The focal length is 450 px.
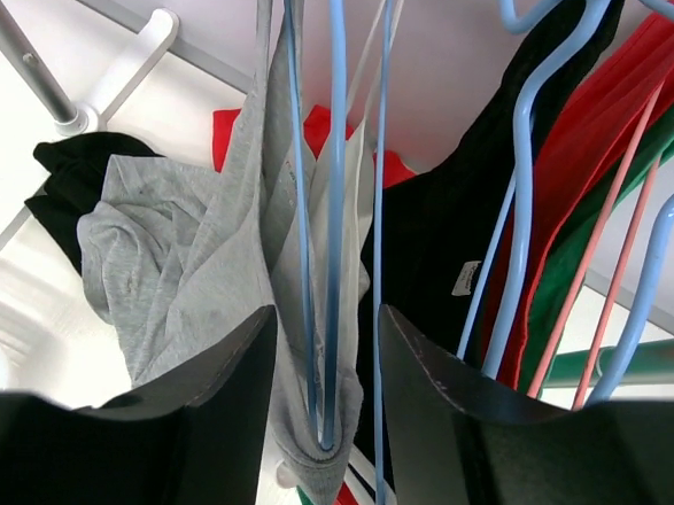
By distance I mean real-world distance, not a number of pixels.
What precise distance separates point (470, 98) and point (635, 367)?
298mm

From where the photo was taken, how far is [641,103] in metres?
0.265

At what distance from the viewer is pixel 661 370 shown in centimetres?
22.0

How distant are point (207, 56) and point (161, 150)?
0.147 metres

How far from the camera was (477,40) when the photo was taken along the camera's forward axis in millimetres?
385

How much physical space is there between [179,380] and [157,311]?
39.2 cm

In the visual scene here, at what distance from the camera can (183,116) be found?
0.543 meters

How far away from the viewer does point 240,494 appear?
9.6 cm

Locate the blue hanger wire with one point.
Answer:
(333, 212)

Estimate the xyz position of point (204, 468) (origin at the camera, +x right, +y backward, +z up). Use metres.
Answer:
(-0.021, -0.070, -0.035)

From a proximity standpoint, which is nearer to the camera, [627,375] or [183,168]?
[627,375]

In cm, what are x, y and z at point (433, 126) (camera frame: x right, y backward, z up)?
(10.7, -50.4, 14.0)

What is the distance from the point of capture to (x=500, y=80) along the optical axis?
411mm

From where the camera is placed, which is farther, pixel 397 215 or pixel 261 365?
pixel 397 215

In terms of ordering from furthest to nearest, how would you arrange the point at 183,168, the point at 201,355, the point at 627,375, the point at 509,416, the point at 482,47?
the point at 183,168 > the point at 482,47 > the point at 627,375 > the point at 201,355 > the point at 509,416

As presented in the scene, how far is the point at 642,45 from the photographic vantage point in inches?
11.94

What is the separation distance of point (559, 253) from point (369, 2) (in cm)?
27.7

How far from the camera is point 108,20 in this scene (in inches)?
22.22
